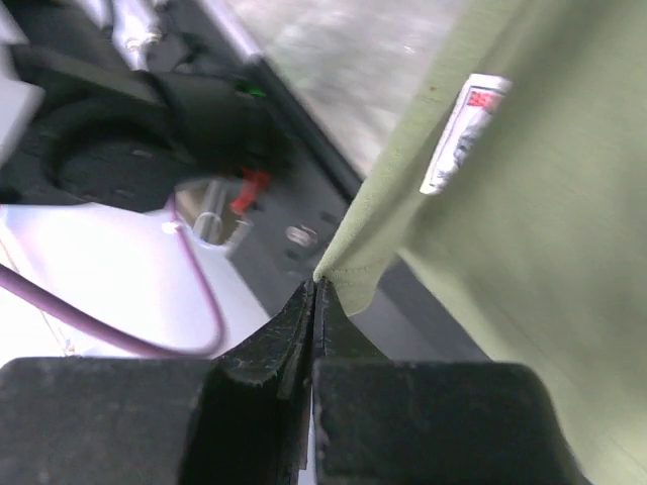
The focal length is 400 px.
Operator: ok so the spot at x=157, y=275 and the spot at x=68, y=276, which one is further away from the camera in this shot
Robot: spot at x=68, y=276
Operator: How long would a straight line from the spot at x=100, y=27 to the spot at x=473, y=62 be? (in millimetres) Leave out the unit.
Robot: 163
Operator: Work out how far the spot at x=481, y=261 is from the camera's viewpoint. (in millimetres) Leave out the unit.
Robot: 191
